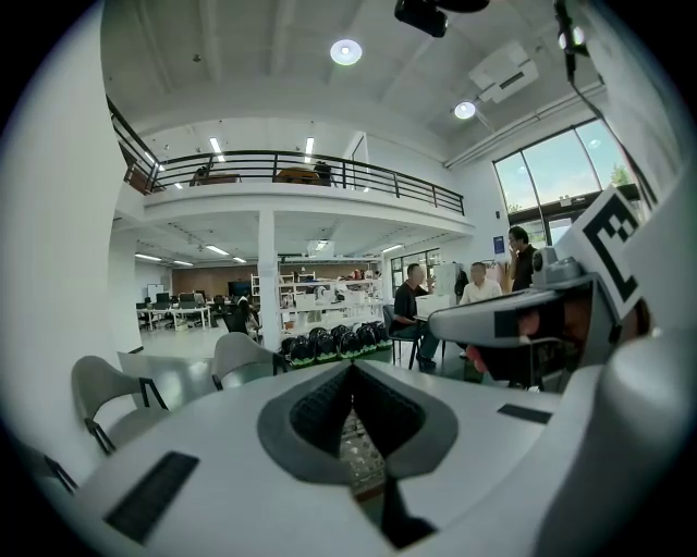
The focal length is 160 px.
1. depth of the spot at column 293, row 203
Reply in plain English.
Depth: 8.3 feet.
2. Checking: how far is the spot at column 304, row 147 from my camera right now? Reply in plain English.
It's about 14.6 feet away.
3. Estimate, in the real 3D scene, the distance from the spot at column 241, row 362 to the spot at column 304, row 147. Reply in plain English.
Around 19.8 feet.
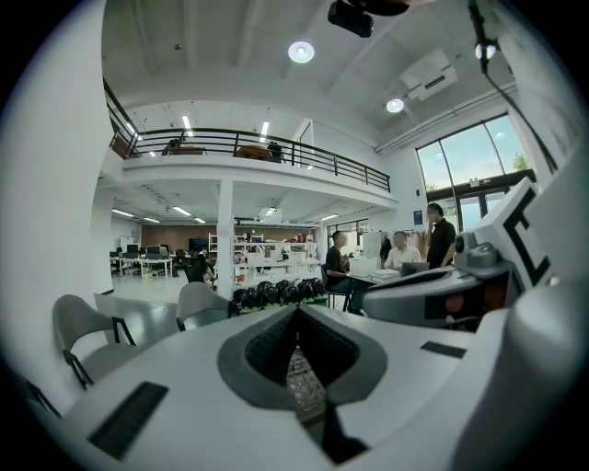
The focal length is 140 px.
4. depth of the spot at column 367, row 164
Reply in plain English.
Depth: 14.4 feet.
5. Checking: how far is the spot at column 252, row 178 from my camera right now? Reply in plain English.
It's about 8.5 feet away.
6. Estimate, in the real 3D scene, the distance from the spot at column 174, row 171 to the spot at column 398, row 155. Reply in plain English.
Around 22.0 feet.
